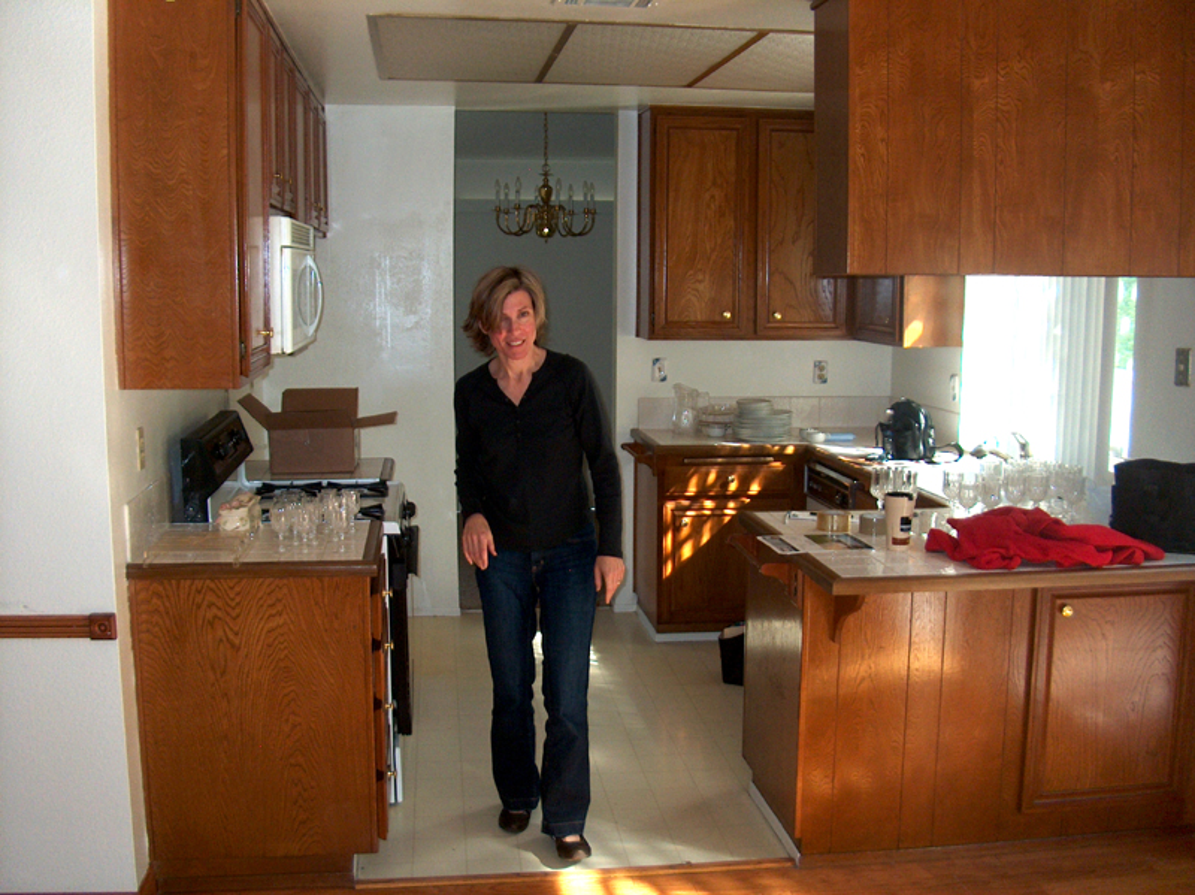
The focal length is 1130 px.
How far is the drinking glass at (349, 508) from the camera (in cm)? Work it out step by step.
Opposite edges: (350, 489), (349, 531)
True size ≈ 11.6 cm
Size in pixels = √((350 - 349)² + (531 - 489)²) = 42 px
Depth = focal length × true size / size in pixels = 1130 × 11.6 / 42 = 312.1 cm
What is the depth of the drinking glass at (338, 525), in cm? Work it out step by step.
Opposite edges: (339, 501), (339, 551)
True size ≈ 13.1 cm
Size in pixels = 551 - 501 = 50 px
Depth = focal length × true size / size in pixels = 1130 × 13.1 / 50 = 296.1 cm
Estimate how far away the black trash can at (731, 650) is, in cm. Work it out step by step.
Opposite edges: (733, 623), (732, 685)
True size ≈ 23.1 cm
Size in pixels = √((733 - 732)² + (685 - 623)²) = 62 px
Depth = focal length × true size / size in pixels = 1130 × 23.1 / 62 = 421.0 cm
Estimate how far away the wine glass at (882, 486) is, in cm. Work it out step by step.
Opposite edges: (881, 463), (880, 509)
True size ≈ 12.8 cm
Size in pixels = √((881 - 880)² + (509 - 463)²) = 46 px
Depth = focal length × true size / size in pixels = 1130 × 12.8 / 46 = 314.4 cm
